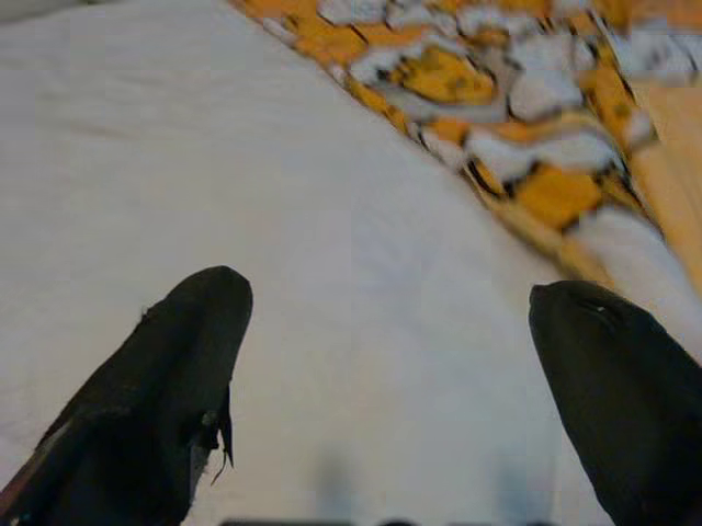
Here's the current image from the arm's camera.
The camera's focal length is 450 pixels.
**Given the spot at pixel <507, 144> and the spot at pixel <493, 77>, return the one closer to the camera.**
The spot at pixel <507, 144>

**Tell me how far into the scene the spot at pixel <280, 49> sits, measured from the camera. [centimeters]**
61.6 cm

**Can you measure the spot at pixel <632, 78> to the spot at pixel <216, 152>, in centimeters?**
40.1 cm

**Depth to the spot at pixel <216, 152>, please. [centimeters]**
44.5 cm

